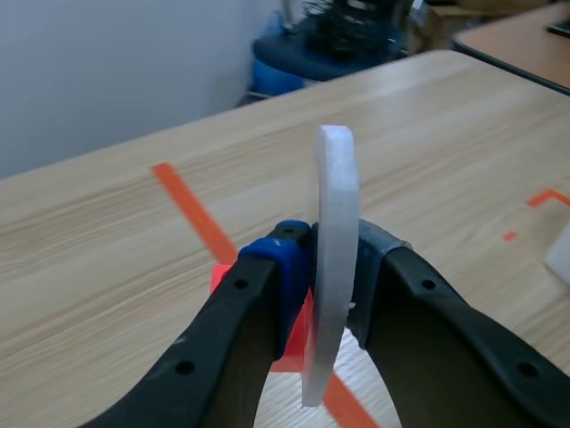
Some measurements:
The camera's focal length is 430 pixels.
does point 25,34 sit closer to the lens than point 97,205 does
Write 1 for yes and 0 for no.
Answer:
0
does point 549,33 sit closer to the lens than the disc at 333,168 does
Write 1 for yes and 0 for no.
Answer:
0
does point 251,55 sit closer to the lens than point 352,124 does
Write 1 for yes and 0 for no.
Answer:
0
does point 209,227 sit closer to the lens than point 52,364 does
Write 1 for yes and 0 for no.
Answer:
0
